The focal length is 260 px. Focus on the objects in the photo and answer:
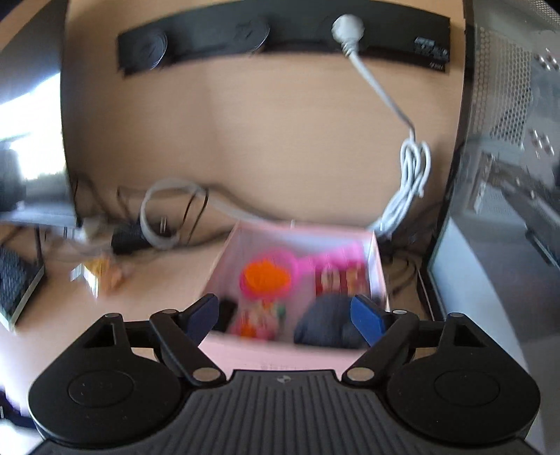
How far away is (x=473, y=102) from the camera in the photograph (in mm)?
194

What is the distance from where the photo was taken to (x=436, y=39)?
0.216 m

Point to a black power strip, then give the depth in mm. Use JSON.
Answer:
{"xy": [280, 39], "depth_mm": 257}

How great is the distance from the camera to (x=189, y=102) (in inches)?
13.32

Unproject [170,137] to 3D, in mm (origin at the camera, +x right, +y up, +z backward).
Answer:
(-190, 166, -374)

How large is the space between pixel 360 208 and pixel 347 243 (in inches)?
2.78

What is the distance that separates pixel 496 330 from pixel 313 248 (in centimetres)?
26.6

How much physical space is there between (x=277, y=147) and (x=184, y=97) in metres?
0.168

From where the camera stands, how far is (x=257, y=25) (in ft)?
0.791

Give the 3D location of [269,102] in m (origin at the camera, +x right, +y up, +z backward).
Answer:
(-0.023, 0.189, -0.327)

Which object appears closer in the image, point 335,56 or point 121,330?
point 121,330

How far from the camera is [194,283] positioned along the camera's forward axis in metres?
0.368

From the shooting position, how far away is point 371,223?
0.405m

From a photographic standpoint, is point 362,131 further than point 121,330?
Yes

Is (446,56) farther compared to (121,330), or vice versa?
(446,56)

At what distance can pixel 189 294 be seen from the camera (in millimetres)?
348

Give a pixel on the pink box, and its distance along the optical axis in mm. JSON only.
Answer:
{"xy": [280, 357], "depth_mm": 214}

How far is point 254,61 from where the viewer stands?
0.293 m

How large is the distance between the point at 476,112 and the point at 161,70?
431mm
